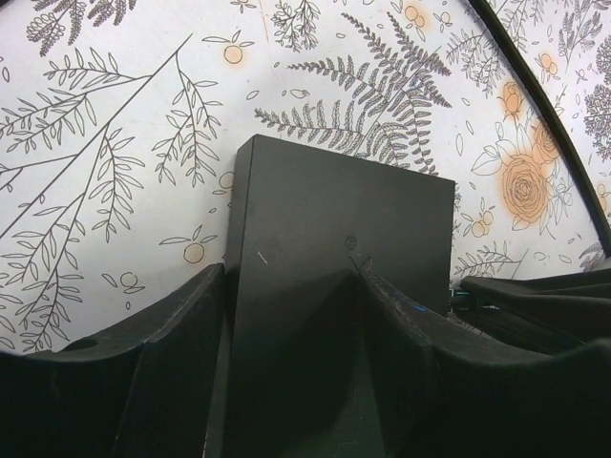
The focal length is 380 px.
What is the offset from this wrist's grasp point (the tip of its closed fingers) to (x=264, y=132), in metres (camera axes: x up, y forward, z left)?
(0.063, 0.018, 0.013)

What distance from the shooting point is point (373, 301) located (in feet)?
0.407

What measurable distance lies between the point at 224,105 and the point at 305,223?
0.065 meters

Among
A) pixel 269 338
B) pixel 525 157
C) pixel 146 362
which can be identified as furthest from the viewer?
pixel 525 157

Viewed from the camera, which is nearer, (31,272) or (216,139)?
(31,272)

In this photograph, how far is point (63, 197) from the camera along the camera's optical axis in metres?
0.136

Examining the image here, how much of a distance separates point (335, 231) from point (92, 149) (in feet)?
0.322

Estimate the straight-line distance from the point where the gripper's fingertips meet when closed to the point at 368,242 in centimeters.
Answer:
3.4

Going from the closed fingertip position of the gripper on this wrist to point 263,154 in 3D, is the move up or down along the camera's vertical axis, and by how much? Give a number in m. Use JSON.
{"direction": "up", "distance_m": 0.047}

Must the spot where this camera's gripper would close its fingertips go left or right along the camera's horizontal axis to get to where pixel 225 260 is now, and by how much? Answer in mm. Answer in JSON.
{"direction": "left", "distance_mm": 27}

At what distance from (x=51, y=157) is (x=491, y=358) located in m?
0.151

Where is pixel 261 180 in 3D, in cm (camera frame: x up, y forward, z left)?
(1.9, 13.6, 1.3)

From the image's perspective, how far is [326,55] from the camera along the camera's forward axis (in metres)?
0.181

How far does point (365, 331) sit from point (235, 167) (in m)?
0.084

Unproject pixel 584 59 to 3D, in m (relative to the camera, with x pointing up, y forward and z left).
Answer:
(0.122, 0.261, -0.202)

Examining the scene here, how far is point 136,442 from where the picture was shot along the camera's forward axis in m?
0.070

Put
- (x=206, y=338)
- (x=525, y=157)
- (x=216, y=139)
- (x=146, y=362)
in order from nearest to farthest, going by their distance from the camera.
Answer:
(x=146, y=362) → (x=206, y=338) → (x=216, y=139) → (x=525, y=157)

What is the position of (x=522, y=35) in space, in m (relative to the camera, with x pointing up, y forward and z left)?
(0.126, 0.237, -0.144)

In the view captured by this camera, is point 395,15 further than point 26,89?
Yes

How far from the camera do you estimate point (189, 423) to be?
9.8cm

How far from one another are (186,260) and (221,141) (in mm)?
52

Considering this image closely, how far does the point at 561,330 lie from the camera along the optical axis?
139 millimetres

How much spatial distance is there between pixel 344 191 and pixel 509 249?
0.435 feet

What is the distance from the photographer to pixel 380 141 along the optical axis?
7.51 inches

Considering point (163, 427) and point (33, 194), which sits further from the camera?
point (33, 194)

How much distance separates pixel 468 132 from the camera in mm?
215

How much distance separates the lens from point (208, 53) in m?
0.159
